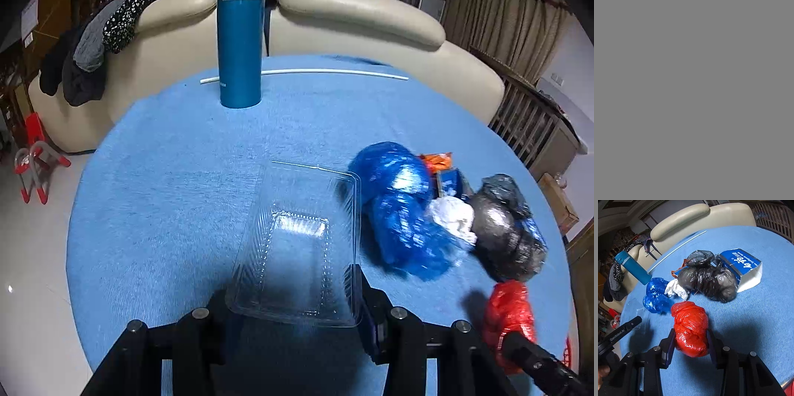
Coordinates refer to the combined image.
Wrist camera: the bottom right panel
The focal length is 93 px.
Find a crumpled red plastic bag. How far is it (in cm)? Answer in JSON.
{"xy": [690, 327], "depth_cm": 10.4}
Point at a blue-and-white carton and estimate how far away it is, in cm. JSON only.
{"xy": [743, 266], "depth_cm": 12.4}
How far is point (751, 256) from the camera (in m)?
0.13
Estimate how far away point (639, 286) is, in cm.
48.5
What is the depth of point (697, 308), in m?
0.12
